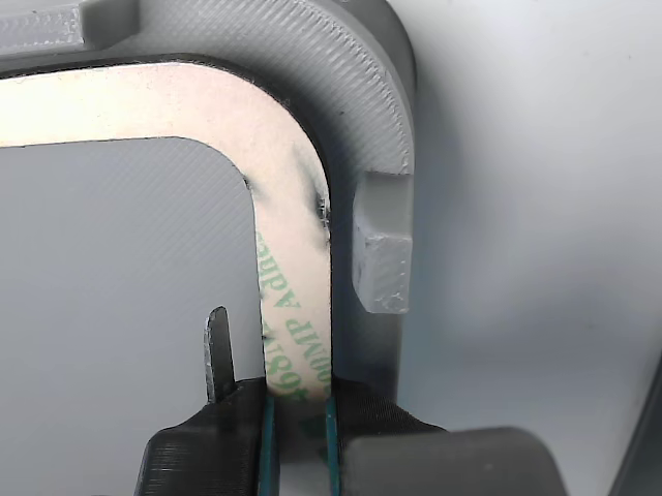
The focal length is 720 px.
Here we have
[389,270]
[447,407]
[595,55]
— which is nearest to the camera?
[389,270]

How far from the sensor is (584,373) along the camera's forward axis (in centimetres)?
18.7

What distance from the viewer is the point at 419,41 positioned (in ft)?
0.479

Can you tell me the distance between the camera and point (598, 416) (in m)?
0.195

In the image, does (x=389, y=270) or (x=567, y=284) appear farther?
(x=567, y=284)

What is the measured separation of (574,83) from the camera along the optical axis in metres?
0.147

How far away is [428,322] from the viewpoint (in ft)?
0.600

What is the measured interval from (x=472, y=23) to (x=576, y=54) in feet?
0.080

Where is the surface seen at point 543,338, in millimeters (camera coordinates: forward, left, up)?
(182, -53, -20)

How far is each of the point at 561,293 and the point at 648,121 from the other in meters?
0.051

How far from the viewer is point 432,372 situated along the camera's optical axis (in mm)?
191

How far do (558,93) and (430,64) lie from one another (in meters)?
0.029

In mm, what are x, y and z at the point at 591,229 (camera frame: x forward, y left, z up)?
(165, -61, 8)

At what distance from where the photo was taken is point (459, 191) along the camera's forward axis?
0.163m

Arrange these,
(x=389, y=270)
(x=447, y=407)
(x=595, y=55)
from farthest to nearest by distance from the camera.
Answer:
(x=447, y=407)
(x=595, y=55)
(x=389, y=270)

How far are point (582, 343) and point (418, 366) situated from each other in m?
0.046

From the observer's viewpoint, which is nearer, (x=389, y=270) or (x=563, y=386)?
(x=389, y=270)

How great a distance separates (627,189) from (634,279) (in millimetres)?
26

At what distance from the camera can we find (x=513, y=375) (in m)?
0.189

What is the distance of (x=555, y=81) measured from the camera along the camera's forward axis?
14.7cm

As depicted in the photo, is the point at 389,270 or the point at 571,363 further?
the point at 571,363

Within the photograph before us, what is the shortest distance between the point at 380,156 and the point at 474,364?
0.094m

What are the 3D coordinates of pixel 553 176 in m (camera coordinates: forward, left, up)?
(0.159, -0.049, 0.021)
